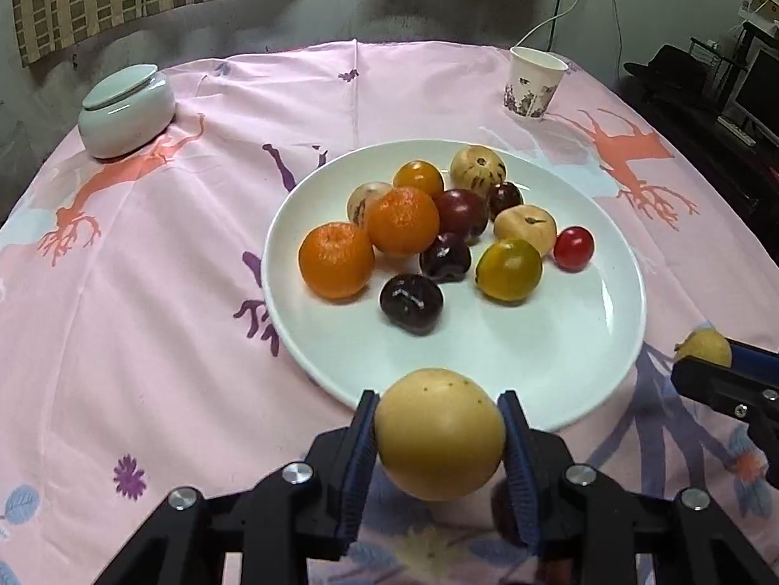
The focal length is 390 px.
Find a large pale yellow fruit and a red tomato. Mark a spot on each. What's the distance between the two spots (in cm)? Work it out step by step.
Large pale yellow fruit: at (438, 435), depth ≈ 9.2 cm
Red tomato: at (573, 248), depth ≈ 26.9 cm
Difference in the image plane ≈ 12.1 cm
Depth difference = 26.9 − 9.2 = 17.7 cm
Distance = √(difference in the image plane² + depth difference²) = √(12.1² + 17.7²) = 21.4 cm
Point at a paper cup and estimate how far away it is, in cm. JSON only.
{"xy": [533, 82], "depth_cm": 39.3}
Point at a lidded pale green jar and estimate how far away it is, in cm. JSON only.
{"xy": [126, 108], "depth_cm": 30.0}
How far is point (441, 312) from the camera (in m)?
0.23
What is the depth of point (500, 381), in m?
0.22
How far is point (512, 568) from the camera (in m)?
0.16
